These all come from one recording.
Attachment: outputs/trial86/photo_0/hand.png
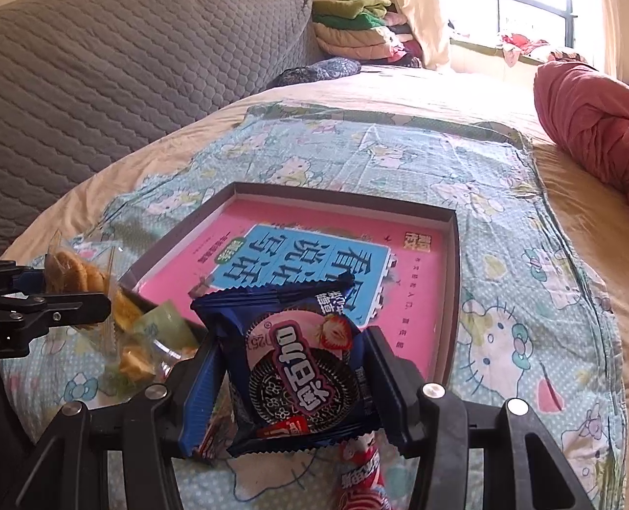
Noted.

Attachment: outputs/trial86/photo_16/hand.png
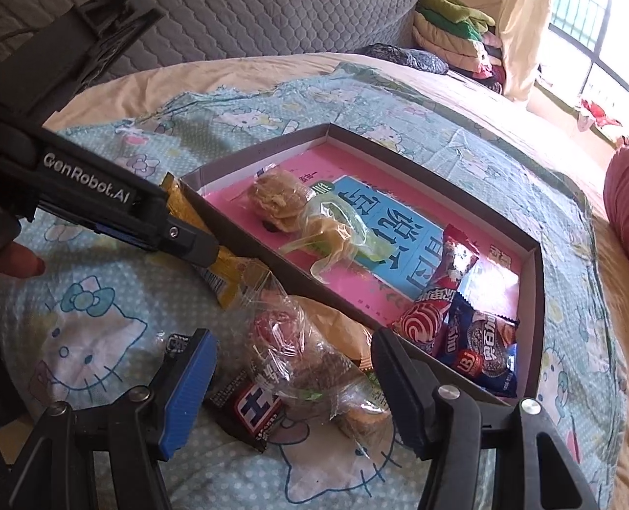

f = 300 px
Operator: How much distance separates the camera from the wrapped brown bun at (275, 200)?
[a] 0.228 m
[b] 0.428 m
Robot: a
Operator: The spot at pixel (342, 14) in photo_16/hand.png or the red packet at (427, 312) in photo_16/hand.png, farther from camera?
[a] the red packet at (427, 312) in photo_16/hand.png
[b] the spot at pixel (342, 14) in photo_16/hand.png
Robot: b
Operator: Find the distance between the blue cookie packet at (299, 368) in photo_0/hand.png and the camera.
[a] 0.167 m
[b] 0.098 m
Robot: b
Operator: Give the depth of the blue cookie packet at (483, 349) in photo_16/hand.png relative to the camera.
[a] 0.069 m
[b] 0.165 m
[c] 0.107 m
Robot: b
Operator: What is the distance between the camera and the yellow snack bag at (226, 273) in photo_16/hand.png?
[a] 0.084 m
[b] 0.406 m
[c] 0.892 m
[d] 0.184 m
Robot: d
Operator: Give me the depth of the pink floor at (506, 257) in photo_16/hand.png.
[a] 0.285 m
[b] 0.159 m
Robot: a
